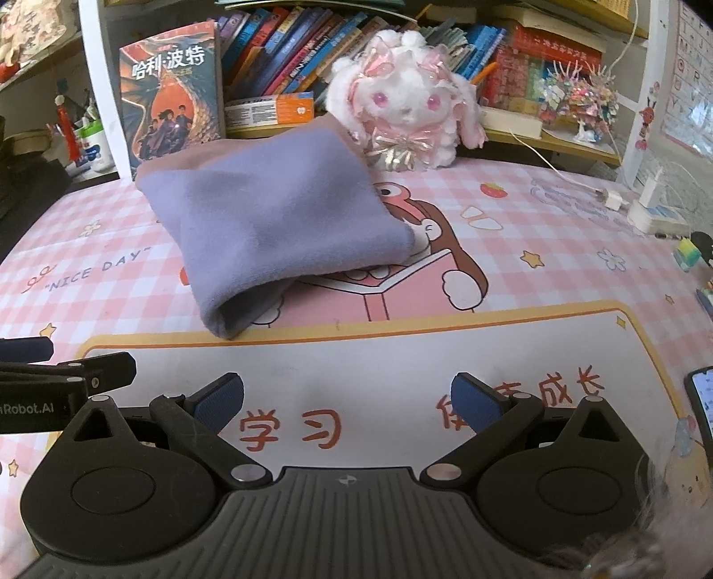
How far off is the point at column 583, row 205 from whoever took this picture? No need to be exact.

369 millimeters

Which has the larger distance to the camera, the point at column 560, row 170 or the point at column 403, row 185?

the point at column 560, row 170

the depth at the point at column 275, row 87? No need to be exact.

449 millimeters

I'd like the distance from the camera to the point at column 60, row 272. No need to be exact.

287 millimeters

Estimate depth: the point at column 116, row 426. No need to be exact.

61 millimeters

